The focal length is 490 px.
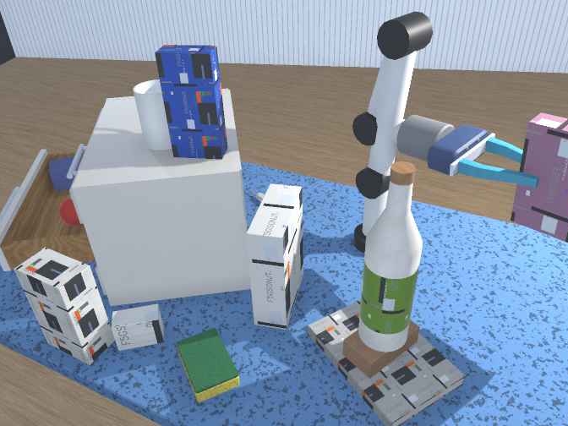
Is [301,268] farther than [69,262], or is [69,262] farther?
[301,268]

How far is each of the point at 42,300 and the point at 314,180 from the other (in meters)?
0.713

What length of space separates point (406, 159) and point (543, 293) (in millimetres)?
1763

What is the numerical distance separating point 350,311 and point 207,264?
0.271m

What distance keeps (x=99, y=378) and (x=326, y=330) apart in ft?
1.243

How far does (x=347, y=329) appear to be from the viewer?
2.755 feet

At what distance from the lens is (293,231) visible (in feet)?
2.729

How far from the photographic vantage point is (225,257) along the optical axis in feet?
2.960

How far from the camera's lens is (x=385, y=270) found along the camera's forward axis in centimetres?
66.2

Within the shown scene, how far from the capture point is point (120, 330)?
815 mm

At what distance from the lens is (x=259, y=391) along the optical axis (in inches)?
30.27

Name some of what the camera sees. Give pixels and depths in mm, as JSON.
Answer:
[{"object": "book", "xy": [397, 379], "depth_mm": 755}, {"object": "bottle", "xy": [390, 266], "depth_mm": 655}, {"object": "sponge", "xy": [207, 364], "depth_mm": 778}, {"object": "mug", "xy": [152, 115], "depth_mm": 835}]

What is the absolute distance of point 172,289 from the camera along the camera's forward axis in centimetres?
92.8

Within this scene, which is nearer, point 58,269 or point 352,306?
point 58,269

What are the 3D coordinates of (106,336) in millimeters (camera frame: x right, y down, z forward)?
(-301, 210, 837)

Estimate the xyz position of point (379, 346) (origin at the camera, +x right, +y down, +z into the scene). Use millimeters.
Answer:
(145, 201, 748)

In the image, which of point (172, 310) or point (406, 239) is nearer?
point (406, 239)

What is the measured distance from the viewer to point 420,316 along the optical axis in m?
0.885
